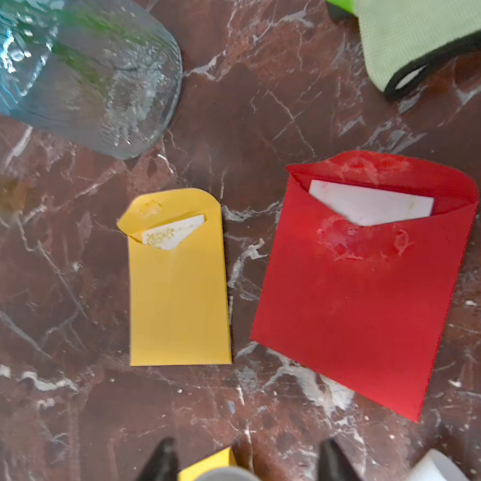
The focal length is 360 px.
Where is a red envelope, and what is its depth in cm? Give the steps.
Pixel: (359, 287)
Endpoints: (329, 377), (391, 155)
Apparent size = sqrt((391 - 329)^2 + (377 - 155)^2) = 230 px
True size: about 12.3 cm
Distance = focal length * true size / apparent size = 360 * 12.3 / 230 = 19.3 cm
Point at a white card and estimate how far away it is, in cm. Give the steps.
Pixel: (370, 206)
Endpoints: (319, 200), (429, 215)
Apparent size = sqrt((429 - 319)^2 + (215 - 200)^2) = 111 px
True size: about 6.3 cm
Distance = focal length * true size / apparent size = 360 * 6.3 / 111 = 20.4 cm
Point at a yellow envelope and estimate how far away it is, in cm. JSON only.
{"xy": [179, 291], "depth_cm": 29.5}
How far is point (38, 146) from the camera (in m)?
0.472
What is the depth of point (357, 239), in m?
0.213
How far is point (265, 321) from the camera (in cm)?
24.6
